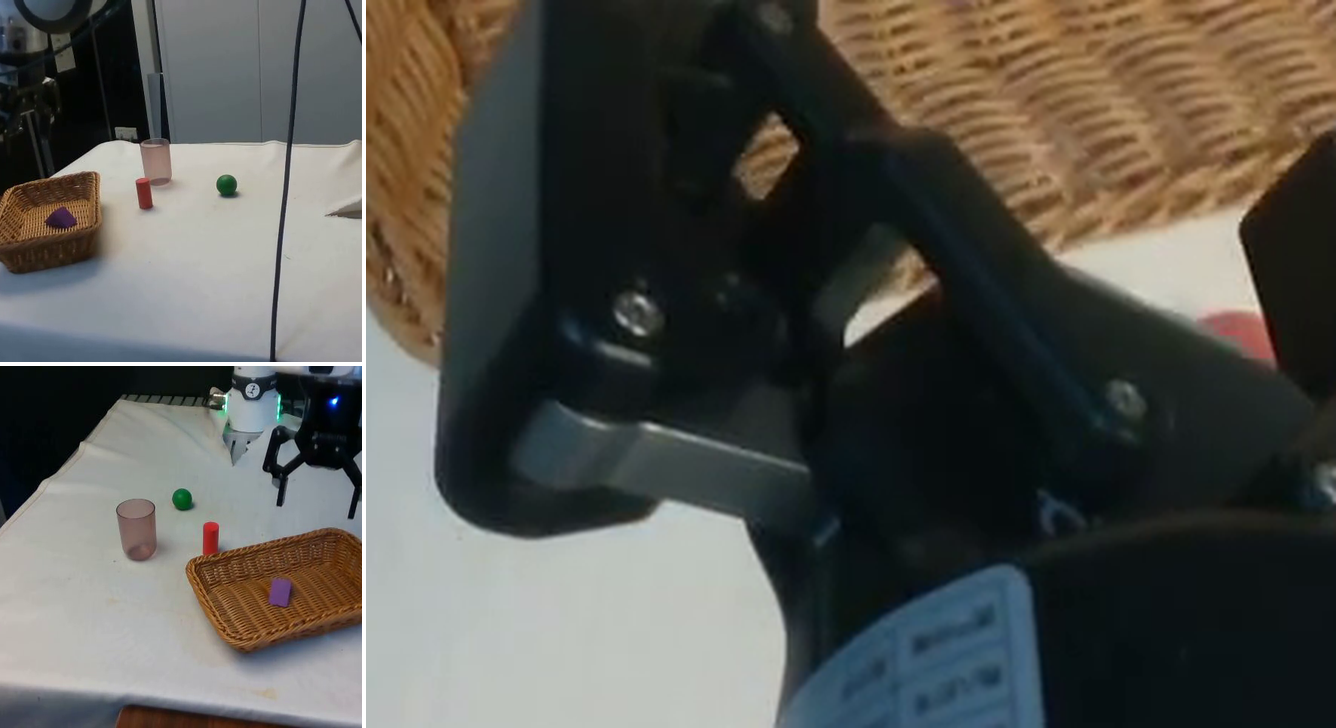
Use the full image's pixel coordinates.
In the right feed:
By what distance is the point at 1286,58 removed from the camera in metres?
0.432

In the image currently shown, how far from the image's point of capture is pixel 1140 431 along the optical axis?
145mm

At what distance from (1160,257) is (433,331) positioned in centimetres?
20.5

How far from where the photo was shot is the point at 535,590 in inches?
20.36

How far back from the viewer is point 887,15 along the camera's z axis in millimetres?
428

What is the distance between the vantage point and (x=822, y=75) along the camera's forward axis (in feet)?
0.600

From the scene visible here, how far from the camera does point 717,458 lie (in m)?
0.149

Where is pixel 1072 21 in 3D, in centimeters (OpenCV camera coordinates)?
(5.6, -8.7, 43.9)

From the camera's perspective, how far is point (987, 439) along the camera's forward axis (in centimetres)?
15.1

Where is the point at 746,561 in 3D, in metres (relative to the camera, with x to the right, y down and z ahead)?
(-0.032, 0.059, 0.522)

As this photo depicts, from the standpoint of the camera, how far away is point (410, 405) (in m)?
0.476

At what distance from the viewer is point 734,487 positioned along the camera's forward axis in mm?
152

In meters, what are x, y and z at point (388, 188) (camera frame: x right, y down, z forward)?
(-0.103, -0.039, 0.382)

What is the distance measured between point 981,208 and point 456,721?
0.422m
